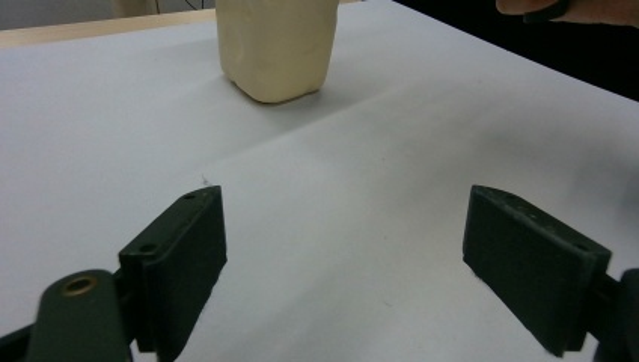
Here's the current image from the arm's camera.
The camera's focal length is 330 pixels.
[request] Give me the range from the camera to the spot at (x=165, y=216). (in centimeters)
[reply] That's 7.9 centimeters.
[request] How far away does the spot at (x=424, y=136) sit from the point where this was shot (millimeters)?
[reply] Close to 303 millimeters.
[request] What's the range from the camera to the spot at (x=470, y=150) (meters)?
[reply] 0.299 meters from the camera.
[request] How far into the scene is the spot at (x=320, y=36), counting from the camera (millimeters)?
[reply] It's roughly 274 millimeters from the lens.
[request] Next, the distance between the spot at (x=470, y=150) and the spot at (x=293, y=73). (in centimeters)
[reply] They're about 17.5 centimeters apart.
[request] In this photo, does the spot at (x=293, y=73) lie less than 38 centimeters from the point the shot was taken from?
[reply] Yes.
